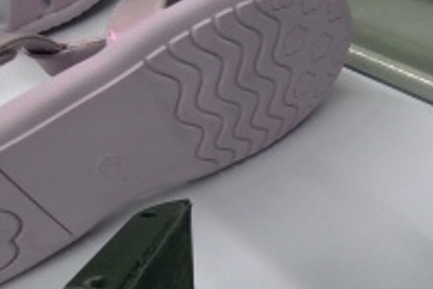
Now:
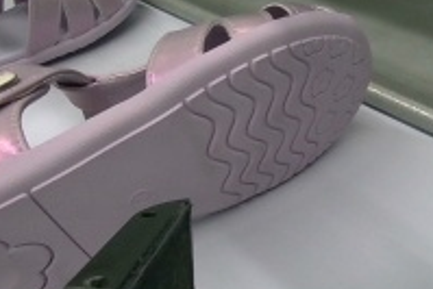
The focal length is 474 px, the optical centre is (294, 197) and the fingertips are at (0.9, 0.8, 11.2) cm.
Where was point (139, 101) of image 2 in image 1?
[98, 59]
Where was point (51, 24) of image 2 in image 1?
out of view
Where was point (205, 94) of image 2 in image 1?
[167, 52]
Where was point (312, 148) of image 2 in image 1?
[291, 113]
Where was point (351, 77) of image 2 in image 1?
[328, 35]
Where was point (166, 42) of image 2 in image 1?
[129, 1]
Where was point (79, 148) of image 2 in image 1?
[37, 110]
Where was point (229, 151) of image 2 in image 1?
[199, 113]
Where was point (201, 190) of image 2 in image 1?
[174, 156]
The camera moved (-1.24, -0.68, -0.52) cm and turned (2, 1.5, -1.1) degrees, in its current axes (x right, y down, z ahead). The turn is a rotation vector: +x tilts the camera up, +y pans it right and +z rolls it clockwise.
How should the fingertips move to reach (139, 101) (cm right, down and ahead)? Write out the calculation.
In image 1: (98, 59)
Lens distortion: small
Corrected for the turn = (98, 59) rotated by (-2, -1.5, 1.1) degrees = (88, 72)
Shift in x = 88 - 139 = -51 px
Pixels from centre = 88 - 294 = -206 px
Depth = (focal length · move right - pixels from centre · move ahead) / shift = (474 · (-1.24) - (-206) · (-0.52)) / (-51) = (-587.76 - 107.12) / (-51) = -694.88 / (-51) = 13.6 cm
Right of the camera = (x - centre x) · depth / focal length = (139 - 294) · 13.6 / 474 = -4.4 cm
Down from the camera = (y - centre y) · depth / focal length = (101 - 197) · 13.6 / 474 = -2.8 cm
Offset = (right, down, depth) - fingertips = (-4.4, -2.8, 13.6) - (0.9, 0.8, 11.2) = (-5.3, -3.6, 2.4) cm
Between the fingers? no
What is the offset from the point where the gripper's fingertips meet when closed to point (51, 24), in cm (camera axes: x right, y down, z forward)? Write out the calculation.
In image 1: out of view, so can't triangulate
Depth ≈ 26.3 cm
Right of the camera ≈ -13.6 cm
Down from the camera ≈ -9.7 cm
Offset = (right, down, depth) - fingertips = (-13.6, -9.7, 26.3) - (0.9, 0.8, 11.2) = (-14.5, -10.5, 15.1) cm
Between the fingers? no
